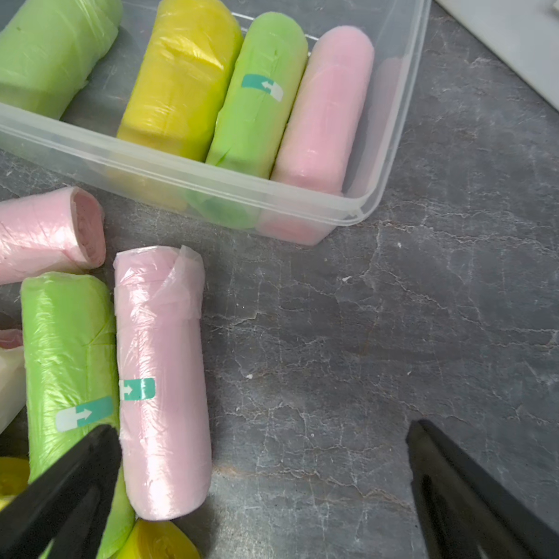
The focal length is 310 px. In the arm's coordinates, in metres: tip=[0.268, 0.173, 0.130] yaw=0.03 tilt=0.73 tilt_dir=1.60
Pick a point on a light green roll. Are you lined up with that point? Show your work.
Light green roll: pixel (38, 61)
Where the gripper would land, going straight down: (260, 402)
Error right in the picture ≈ -0.158 m
Error up in the picture ≈ 0.211 m
Picture right, in the arm's axes = (cos(yaw), sin(yaw)) = (cos(0.03), sin(0.03)) = (1.000, 0.030)
Picture up, in the arm's axes = (-sin(yaw), cos(yaw)) = (-0.030, 1.000)
Move = error right * picture right + error up * picture up = -0.158 * (1.000, 0.030) + 0.211 * (-0.030, 1.000) = (-0.164, 0.206) m
New position = tip + move = (0.268, 0.173) + (-0.164, 0.206) = (0.104, 0.379) m
Distance to move = sqrt((-0.164)^2 + 0.206^2) = 0.263 m
Lined up (within 0.02 m)? 0.263 >= 0.02, so no
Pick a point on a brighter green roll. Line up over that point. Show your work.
Brighter green roll: pixel (66, 301)
Where the gripper would land, going straight down: (260, 402)
Error right in the picture ≈ -0.113 m
Error up in the picture ≈ 0.054 m
Picture right, in the arm's axes = (cos(yaw), sin(yaw)) = (cos(0.03), sin(0.03)) = (1.000, 0.030)
Picture up, in the arm's axes = (-sin(yaw), cos(yaw)) = (-0.030, 1.000)
Move = error right * picture right + error up * picture up = -0.113 * (1.000, 0.030) + 0.054 * (-0.030, 1.000) = (-0.115, 0.051) m
New position = tip + move = (0.268, 0.173) + (-0.115, 0.051) = (0.153, 0.224) m
Distance to move = sqrt((-0.115)^2 + 0.051^2) = 0.126 m
Lined up before moving (within 0.02 m)? 0.126 >= 0.02, so no
